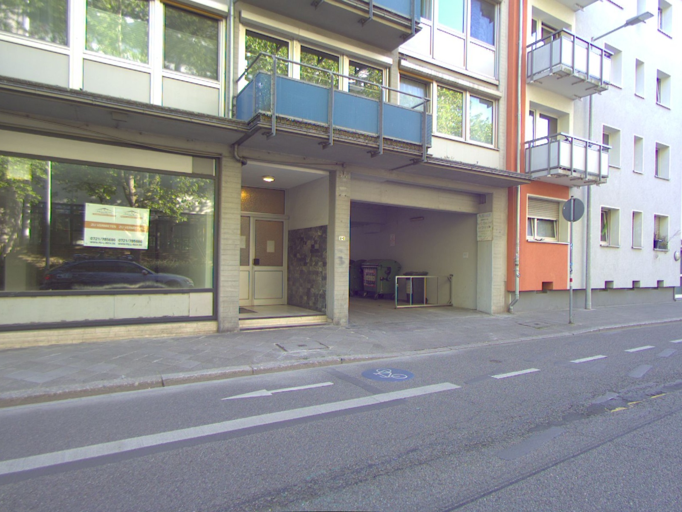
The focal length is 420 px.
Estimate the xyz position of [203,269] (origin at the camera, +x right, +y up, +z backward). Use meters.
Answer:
(-2.86, -0.28, -8.63)

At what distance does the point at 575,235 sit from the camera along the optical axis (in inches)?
557

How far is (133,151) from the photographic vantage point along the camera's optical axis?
7.36m

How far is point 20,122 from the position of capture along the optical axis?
21.4 feet

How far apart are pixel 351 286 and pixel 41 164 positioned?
36.9 ft

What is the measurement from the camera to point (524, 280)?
12.7 m

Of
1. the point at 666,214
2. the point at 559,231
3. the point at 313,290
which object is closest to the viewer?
the point at 313,290

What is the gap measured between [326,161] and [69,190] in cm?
879

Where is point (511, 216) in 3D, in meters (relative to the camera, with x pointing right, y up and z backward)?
(4.98, 1.10, -12.42)

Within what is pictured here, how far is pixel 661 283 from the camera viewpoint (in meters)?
17.7

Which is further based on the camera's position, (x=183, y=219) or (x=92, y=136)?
(x=183, y=219)

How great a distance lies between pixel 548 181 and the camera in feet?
43.7

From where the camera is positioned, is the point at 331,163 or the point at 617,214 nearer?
the point at 331,163

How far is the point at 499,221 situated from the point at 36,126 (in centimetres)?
1117

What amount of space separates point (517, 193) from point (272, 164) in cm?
759

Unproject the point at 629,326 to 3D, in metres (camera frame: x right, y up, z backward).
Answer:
(7.16, -1.69, -10.55)

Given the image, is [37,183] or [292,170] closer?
[292,170]

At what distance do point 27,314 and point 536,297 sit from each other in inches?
513

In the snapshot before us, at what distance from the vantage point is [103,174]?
26.3 feet

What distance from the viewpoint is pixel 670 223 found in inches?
696

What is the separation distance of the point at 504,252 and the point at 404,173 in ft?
13.8

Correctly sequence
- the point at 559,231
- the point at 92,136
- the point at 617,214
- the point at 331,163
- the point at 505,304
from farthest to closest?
the point at 617,214
the point at 559,231
the point at 505,304
the point at 331,163
the point at 92,136

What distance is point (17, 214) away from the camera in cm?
1060
